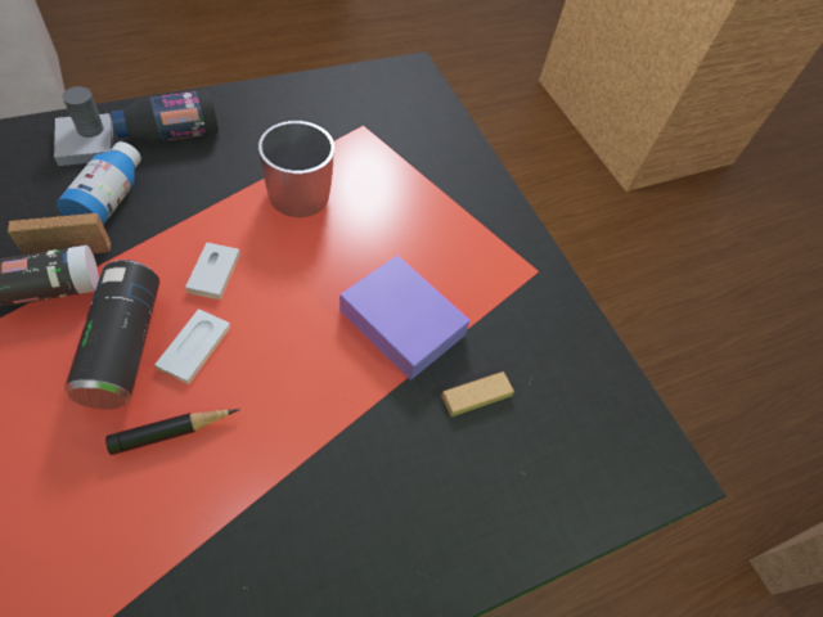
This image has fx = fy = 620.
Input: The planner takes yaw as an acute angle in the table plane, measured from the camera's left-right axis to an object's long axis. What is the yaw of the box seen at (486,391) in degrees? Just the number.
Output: 22
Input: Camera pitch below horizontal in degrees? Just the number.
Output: 56
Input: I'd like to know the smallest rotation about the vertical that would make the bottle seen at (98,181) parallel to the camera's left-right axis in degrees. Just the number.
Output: 75
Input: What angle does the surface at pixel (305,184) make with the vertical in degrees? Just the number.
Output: 2
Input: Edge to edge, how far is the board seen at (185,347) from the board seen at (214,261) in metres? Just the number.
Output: 0.02
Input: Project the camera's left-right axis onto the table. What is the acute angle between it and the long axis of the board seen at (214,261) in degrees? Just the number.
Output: 80
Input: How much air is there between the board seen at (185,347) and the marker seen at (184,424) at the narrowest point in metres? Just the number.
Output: 0.03
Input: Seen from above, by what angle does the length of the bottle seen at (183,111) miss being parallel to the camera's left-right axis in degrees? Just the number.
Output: 20
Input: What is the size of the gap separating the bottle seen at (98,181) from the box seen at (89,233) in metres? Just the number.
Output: 0.01
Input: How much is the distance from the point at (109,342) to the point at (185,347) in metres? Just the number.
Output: 0.07
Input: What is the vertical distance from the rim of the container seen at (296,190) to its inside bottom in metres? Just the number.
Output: 0.07
